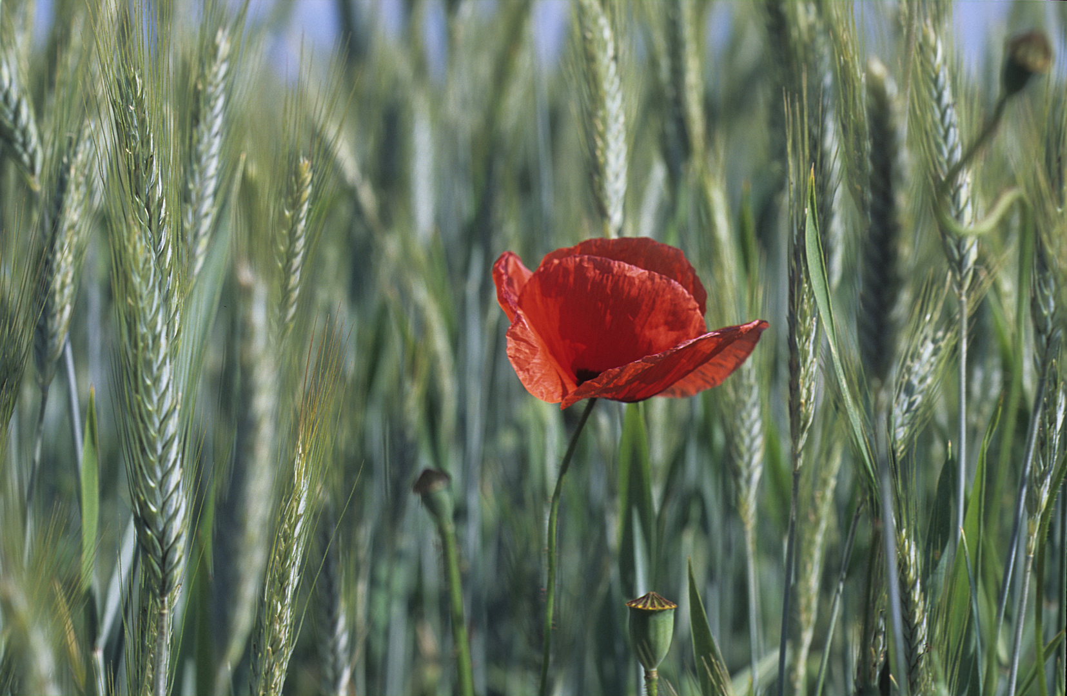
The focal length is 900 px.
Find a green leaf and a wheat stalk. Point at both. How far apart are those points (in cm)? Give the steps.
Green leaf: at (832, 334), depth ≈ 21.9 cm
Wheat stalk: at (146, 353), depth ≈ 22.1 cm
Gap across the image ≈ 16.8 cm
Depth gap = 22.1 - 21.9 = 0.2 cm
Distance = √(gap across the image² + depth gap²) = √(16.8² + 0.2²) = 16.8 cm
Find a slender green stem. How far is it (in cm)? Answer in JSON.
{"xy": [961, 421], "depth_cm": 25.3}
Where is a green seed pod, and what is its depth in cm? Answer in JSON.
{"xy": [651, 628], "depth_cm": 23.0}
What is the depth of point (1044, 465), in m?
0.25
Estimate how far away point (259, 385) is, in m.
0.34
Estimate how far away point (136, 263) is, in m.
0.22
